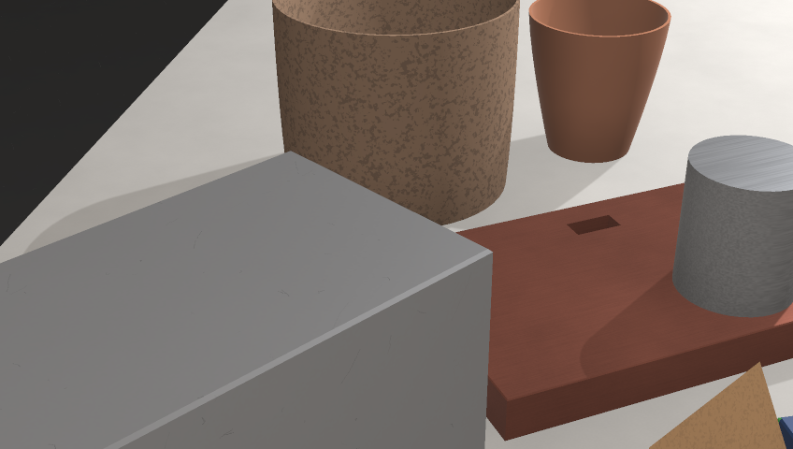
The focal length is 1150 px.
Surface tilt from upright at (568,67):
9 deg
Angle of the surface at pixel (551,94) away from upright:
11 deg
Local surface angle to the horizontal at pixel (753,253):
90 deg
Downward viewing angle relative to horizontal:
29 deg
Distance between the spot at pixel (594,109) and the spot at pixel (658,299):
17 cm
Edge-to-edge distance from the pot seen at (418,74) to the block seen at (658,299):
4 cm
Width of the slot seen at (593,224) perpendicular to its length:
1 cm
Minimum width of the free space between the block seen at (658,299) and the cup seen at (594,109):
6 cm
